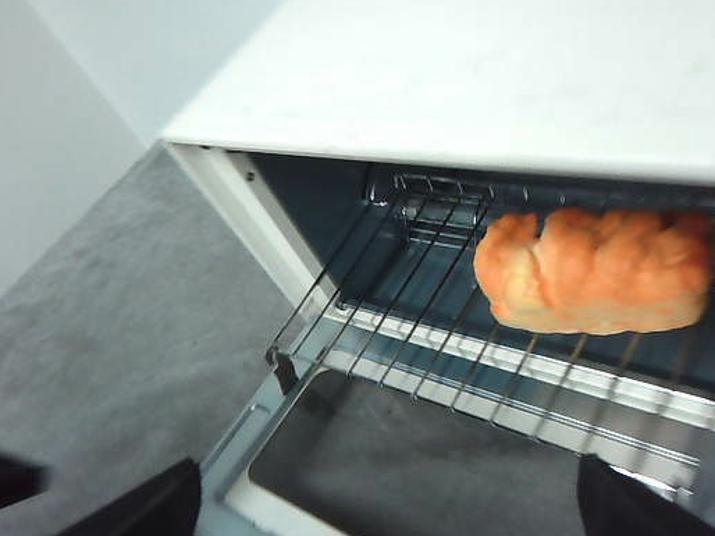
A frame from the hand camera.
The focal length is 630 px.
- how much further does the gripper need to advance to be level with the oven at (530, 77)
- about 13.8 centimetres
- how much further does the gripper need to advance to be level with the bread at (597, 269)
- about 15.8 centimetres
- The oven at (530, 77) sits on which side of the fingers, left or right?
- right
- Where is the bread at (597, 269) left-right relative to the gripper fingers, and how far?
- right 9.0 centimetres
